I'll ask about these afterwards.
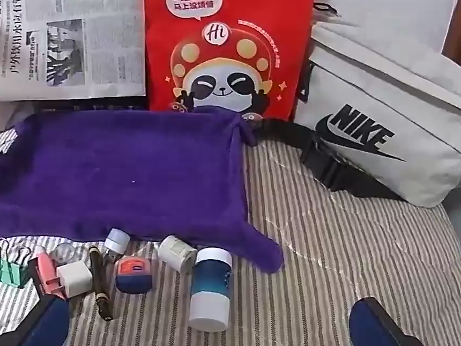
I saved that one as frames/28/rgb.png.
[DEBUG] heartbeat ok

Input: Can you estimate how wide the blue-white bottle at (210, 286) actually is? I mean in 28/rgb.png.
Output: The blue-white bottle at (210, 286): about 37 mm.
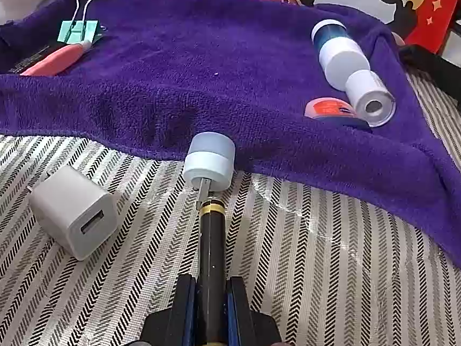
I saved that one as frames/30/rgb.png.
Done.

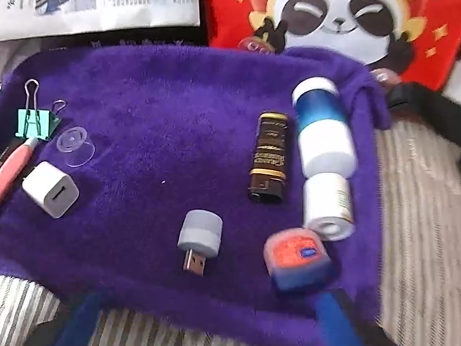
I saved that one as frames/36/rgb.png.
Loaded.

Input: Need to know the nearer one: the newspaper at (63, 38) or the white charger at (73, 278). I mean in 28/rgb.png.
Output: The white charger sits closer.
